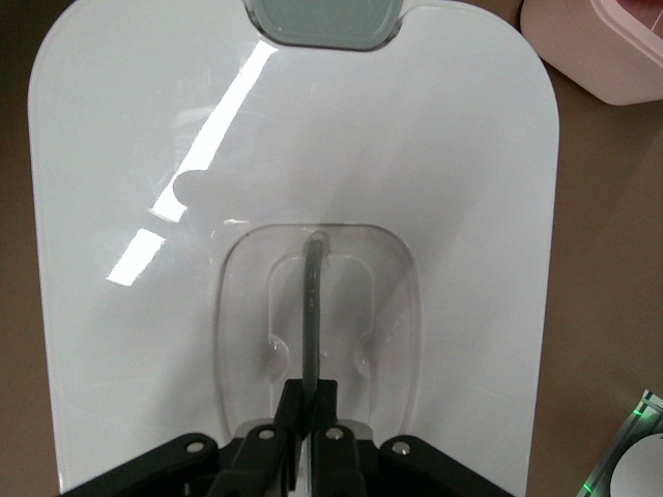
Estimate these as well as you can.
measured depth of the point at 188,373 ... 19.0 centimeters.
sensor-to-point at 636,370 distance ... 55.2 centimeters.
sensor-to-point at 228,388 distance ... 19.5 centimeters.
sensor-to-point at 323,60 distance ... 17.6 centimeters.
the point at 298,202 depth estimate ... 18.6 centimeters.
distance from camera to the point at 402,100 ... 18.2 centimeters.
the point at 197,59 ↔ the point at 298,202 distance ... 7.4 centimeters.
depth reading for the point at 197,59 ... 16.9 centimeters.
